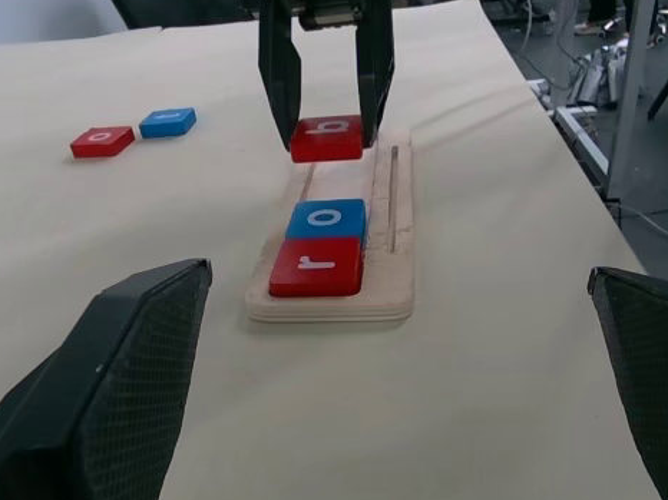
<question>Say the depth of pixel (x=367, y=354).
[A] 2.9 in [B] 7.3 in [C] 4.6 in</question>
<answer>[B]</answer>
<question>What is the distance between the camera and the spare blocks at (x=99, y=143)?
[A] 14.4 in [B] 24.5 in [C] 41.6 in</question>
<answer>[A]</answer>
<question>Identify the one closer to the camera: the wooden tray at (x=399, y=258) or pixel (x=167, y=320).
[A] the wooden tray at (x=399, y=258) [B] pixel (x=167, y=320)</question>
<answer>[B]</answer>
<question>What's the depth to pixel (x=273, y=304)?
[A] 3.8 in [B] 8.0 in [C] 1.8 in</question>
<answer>[B]</answer>
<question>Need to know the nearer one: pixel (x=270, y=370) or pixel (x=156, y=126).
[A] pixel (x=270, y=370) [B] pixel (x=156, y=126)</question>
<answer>[A]</answer>
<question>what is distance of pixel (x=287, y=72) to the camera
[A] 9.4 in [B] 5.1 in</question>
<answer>[A]</answer>
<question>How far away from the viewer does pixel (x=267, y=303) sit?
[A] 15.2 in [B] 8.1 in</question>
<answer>[B]</answer>
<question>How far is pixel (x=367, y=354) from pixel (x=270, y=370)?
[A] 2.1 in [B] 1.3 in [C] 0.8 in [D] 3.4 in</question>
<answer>[B]</answer>
